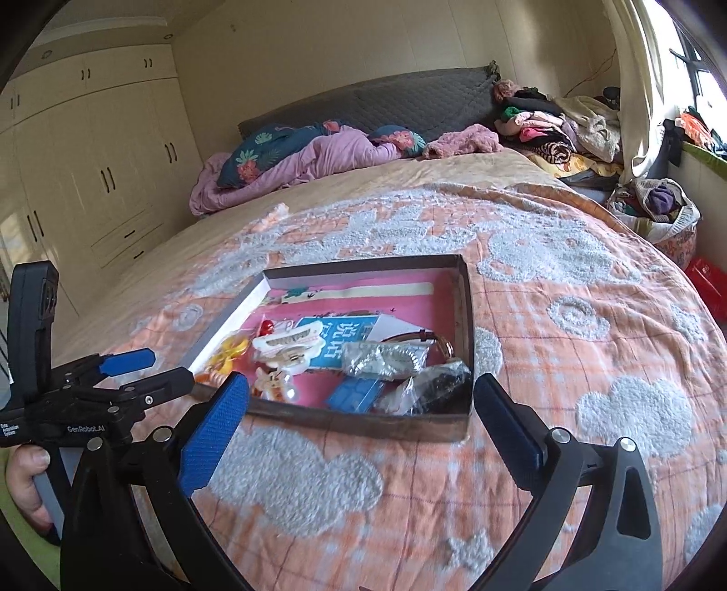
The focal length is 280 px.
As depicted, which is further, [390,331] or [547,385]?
[390,331]

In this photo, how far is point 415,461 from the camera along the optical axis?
0.180m

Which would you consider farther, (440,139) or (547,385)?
(440,139)

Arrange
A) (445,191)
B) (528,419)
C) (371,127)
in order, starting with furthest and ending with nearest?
(371,127) > (445,191) > (528,419)

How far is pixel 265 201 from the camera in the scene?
4.281 ft

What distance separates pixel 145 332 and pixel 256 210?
0.882 m

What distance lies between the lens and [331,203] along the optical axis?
2.854ft

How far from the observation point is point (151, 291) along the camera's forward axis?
2.114 feet

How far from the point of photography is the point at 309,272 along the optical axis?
40.9 centimetres

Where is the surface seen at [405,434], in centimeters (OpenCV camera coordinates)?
(3.3, 10.1, 18.9)

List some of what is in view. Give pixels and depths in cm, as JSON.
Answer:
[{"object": "bagged watch", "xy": [386, 359], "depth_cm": 22.2}]

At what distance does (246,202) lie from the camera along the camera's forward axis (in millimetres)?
1494

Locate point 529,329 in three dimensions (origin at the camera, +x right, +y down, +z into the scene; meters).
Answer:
(0.168, 0.031, 0.243)

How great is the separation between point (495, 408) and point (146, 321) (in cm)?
62.5

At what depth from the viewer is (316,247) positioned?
0.550 meters

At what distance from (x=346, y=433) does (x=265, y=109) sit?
2643 millimetres

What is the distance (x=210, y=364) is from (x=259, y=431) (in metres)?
0.122

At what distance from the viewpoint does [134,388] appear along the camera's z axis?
11.4 cm
